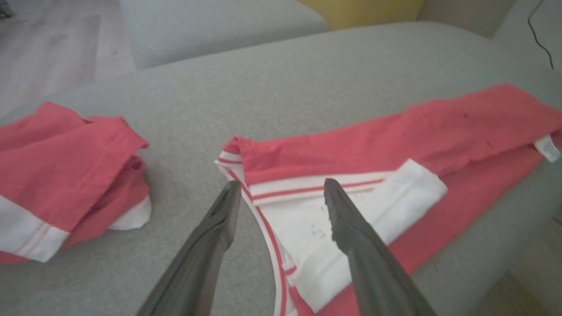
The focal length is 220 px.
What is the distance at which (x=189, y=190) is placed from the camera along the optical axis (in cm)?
19.1

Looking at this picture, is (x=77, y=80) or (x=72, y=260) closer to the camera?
(x=72, y=260)

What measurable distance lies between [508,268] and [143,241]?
347mm

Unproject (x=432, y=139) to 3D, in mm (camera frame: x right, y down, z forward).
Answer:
(153, -28, 213)

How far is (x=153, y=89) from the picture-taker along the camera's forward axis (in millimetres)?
293

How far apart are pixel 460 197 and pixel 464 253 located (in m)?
0.052

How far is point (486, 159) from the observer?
0.224 meters

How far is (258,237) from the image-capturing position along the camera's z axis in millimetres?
172

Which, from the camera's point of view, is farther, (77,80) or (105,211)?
(77,80)

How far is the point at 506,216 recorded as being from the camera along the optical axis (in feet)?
0.702

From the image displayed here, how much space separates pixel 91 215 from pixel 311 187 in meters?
0.164

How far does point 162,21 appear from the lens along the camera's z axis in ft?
1.732

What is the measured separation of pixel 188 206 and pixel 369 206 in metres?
0.146

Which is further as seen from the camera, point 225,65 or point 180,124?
point 225,65

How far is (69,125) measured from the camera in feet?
0.562

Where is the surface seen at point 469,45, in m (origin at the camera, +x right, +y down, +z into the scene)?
(0.403, -0.262, 0.439)

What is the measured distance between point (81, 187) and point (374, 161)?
230 millimetres

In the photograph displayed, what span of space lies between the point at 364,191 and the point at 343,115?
0.114 meters

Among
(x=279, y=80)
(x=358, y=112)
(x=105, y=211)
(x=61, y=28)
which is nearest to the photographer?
(x=105, y=211)

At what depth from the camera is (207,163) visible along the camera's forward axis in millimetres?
209

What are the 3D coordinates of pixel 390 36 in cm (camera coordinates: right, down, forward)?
(22.5, -27.0, 43.3)

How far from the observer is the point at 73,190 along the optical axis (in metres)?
0.140

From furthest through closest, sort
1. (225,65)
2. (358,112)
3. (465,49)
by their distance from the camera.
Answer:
(465,49) > (225,65) > (358,112)
